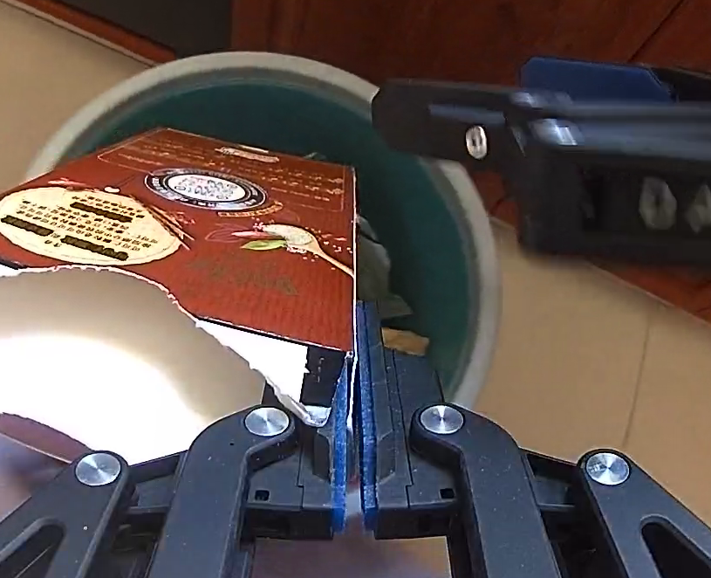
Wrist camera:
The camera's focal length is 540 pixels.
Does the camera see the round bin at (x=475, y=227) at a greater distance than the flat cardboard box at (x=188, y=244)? Yes.
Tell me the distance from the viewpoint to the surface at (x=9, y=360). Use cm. About 9.7cm.
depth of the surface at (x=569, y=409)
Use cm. About 70.5cm.
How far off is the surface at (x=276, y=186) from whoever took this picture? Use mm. About 187mm.
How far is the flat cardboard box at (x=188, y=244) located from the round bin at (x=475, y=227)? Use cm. About 16.0cm.
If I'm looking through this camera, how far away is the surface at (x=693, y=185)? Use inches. About 2.6in.
